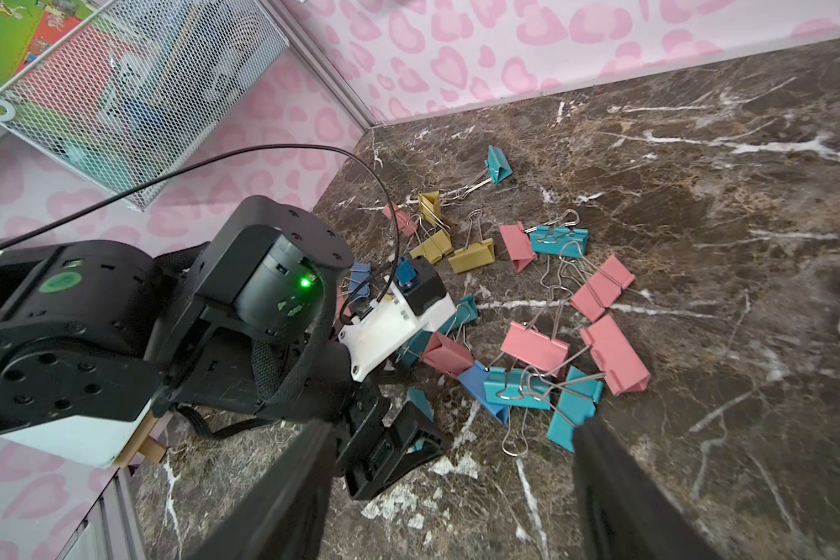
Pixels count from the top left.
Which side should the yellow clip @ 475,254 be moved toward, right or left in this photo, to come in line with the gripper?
left
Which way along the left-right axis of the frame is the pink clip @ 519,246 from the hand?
right
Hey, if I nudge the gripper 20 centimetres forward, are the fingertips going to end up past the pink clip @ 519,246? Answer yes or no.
no
